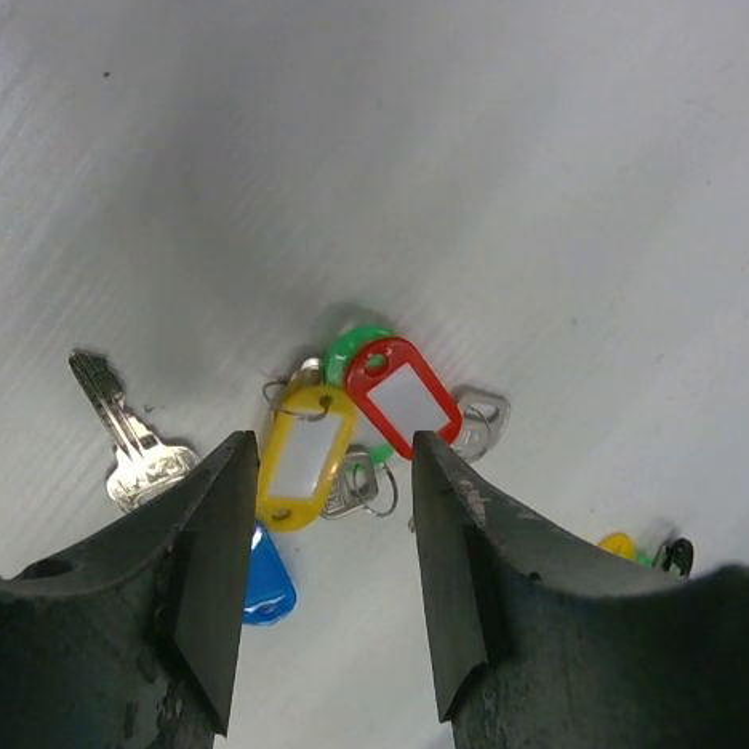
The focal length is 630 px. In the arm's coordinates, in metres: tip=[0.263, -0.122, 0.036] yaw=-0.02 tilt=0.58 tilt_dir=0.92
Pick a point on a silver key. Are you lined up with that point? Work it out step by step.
Silver key: pixel (151, 466)
Going straight down, the gripper lands at: (306, 412)
Error right in the image ≈ -0.041 m
Error up in the image ≈ -0.012 m
Image right, in the arm's axes = (cos(yaw), sin(yaw)) = (cos(-0.02), sin(-0.02)) = (1.000, -0.020)
Image up, in the arm's axes = (-sin(yaw), cos(yaw)) = (0.020, 1.000)
Move = error right × image right + error up × image up = -0.041 × (1.000, -0.020) + (-0.012) × (0.020, 1.000) = (-0.041, -0.011) m
Goal = tip + move = (0.263, -0.122) + (-0.041, -0.011) = (0.222, -0.133) m
Distance to move = √((-0.041)² + (-0.011)²) = 0.042 m
Lined up (within 0.02 m)? 0.042 ≥ 0.02, so no
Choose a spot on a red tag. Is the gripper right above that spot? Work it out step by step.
Red tag: pixel (392, 386)
Going straight down, the gripper lands at: (306, 412)
Error right in the image ≈ 0.024 m
Error up in the image ≈ 0.003 m
Image right, in the arm's axes = (cos(yaw), sin(yaw)) = (cos(-0.02), sin(-0.02)) = (1.000, -0.020)
Image up, in the arm's axes = (-sin(yaw), cos(yaw)) = (0.020, 1.000)
Move = error right × image right + error up × image up = 0.024 × (1.000, -0.020) + 0.003 × (0.020, 1.000) = (0.024, 0.003) m
Goal = tip + move = (0.263, -0.122) + (0.024, 0.003) = (0.287, -0.119) m
Distance to move = √(0.024² + 0.003²) = 0.024 m
Lined up (within 0.02 m)? 0.024 ≥ 0.02, so no
